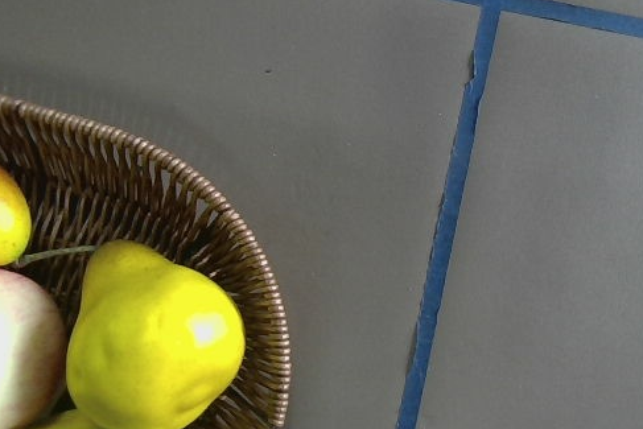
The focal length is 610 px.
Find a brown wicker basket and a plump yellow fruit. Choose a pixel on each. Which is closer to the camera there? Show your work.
Brown wicker basket: pixel (98, 184), depth ~ 30.4 cm
Plump yellow fruit: pixel (156, 341), depth ~ 25.2 cm
Comparison: 25.2 < 30.4
Closer: plump yellow fruit
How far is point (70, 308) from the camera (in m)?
0.314
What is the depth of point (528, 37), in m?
0.323
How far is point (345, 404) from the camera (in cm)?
33.0
